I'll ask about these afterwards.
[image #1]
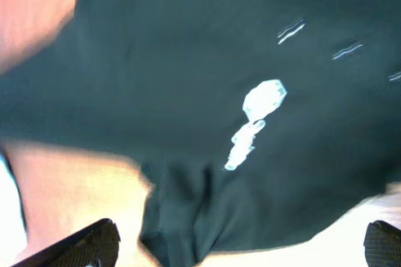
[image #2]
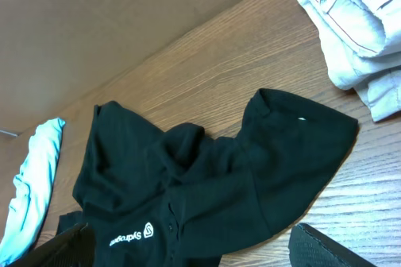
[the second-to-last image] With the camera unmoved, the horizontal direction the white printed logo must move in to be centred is left.
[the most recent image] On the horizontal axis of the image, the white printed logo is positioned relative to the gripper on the left.
